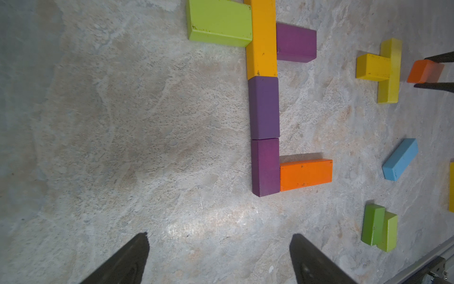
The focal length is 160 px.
- How far off is the orange foot block at pixel (303, 174) from whoever took this picture?
1. 19 centimeters
2. 27 centimeters
3. 13 centimeters
- 1
- The purple crossbar block at pixel (264, 86) — how much sideways and how much up or down to line up?
1. right by 4 centimeters and up by 7 centimeters
2. left by 4 centimeters and down by 7 centimeters
3. left by 4 centimeters and up by 7 centimeters
4. right by 4 centimeters and down by 7 centimeters
- 1
- Lateral offset direction of the orange foot block at pixel (303, 174) relative to the TCP: left or right?
1. left
2. right
- 2
- Can you tell how far the purple crossbar block at pixel (264, 86) is from the camera?
1. 16 centimeters
2. 8 centimeters
- 1
